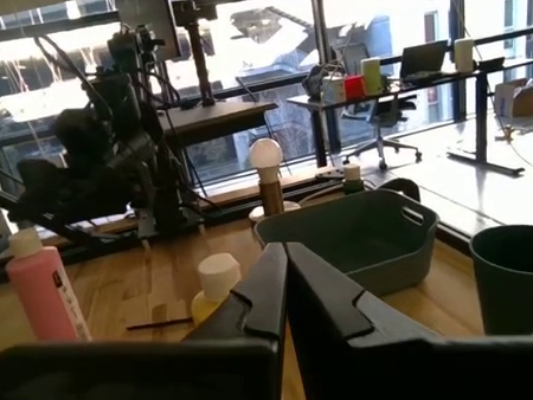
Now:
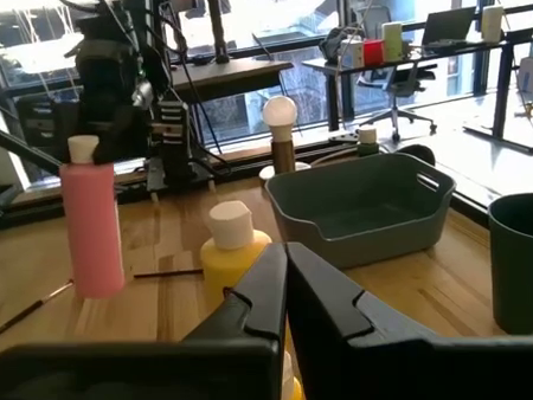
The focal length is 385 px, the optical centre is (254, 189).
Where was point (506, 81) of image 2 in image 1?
[483, 107]
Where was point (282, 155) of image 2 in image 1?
[270, 196]
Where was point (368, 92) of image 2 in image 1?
[353, 124]
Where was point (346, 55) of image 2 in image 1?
[328, 91]
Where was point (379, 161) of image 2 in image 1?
[364, 199]
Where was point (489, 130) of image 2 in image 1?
[473, 155]
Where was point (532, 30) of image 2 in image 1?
[502, 59]
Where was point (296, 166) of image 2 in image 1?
[285, 205]
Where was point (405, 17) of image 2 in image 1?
[383, 51]
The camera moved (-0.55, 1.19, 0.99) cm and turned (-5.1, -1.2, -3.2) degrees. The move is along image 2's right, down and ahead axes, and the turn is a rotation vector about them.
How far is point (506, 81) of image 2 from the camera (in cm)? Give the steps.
Match in image 1: (483, 107)
Lens distortion: small
Corrected for the turn = (483, 107) rotated by (5.1, 1.2, 3.2) degrees = (505, 83)
Parallax in y = 83 - 81 = 2 px, too small to triangulate
Depth by eye ≈ 278.4 cm
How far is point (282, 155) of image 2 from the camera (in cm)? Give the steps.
Match in image 1: (270, 196)
Lens distortion: small
Corrected for the turn = (270, 196) rotated by (5.1, 1.2, 3.2) degrees = (279, 163)
Parallax in y = 163 - 155 = 8 px, too small to triangulate
Depth by eye ≈ 66.8 cm
